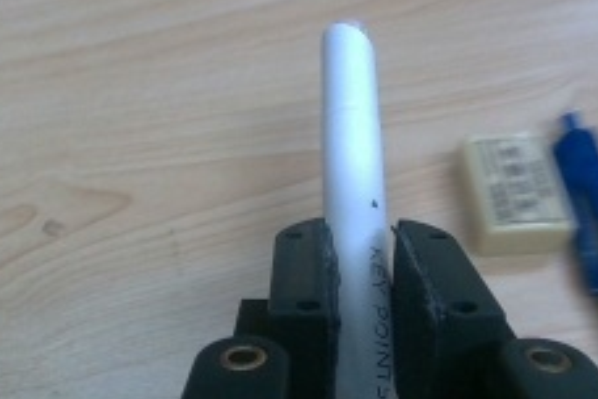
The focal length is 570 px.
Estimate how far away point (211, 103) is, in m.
0.18
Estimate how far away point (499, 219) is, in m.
0.14
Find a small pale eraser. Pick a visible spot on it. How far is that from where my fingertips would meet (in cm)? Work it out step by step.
Where the fingertips would meet: at (355, 290), depth ≈ 11.4 cm
Small pale eraser: at (512, 179), depth ≈ 14.8 cm
Forward = object depth − fingertip depth = 14.8 − 11.4 = 3.4 cm
Right of the fingertips ≈ 4.4 cm
Down from the fingertips ≈ -2.6 cm
Total distance = √(forward² + right² + down²) = √(3.4² + 4.4² + (-2.6)²) = 6.1 cm
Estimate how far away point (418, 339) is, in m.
0.09
